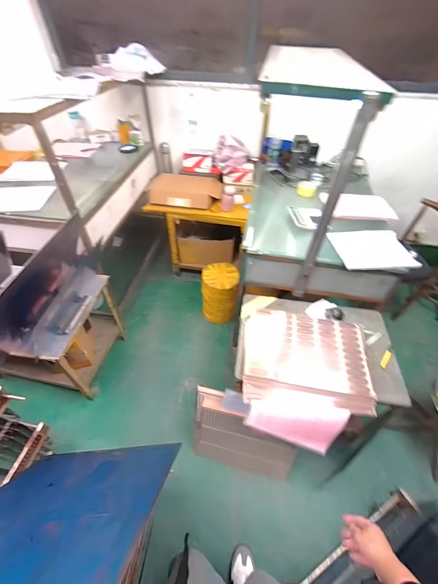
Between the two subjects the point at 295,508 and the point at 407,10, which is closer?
the point at 295,508

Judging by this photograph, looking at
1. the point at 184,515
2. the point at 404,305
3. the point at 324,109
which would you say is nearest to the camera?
the point at 184,515

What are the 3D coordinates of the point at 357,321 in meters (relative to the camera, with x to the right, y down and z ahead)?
(0.562, 0.120, 1.057)

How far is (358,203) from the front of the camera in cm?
129.7

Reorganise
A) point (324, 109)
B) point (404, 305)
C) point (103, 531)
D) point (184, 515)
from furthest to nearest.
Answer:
point (404, 305)
point (324, 109)
point (184, 515)
point (103, 531)

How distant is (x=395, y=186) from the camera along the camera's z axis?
1.800 metres

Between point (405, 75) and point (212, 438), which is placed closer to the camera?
point (212, 438)

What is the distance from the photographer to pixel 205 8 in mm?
1356

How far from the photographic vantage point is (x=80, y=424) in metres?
1.255

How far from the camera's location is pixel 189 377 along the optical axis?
1437mm

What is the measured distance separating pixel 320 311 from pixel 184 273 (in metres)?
1.080

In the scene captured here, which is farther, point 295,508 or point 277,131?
point 277,131

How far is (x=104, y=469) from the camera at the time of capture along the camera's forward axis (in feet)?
2.052

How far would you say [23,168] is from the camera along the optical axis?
1384 millimetres

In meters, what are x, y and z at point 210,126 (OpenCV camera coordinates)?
(-0.056, -1.037, 1.638)

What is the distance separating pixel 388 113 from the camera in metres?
1.618

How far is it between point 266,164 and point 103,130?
3.572 feet

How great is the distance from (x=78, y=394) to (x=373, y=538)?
53.10 inches

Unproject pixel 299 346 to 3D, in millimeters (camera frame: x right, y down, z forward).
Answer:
(311, 210, 1003)

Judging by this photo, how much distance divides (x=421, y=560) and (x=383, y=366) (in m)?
0.605

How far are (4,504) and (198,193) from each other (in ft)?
4.918

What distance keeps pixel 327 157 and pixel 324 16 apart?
0.889 metres

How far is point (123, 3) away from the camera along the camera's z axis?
1737 mm
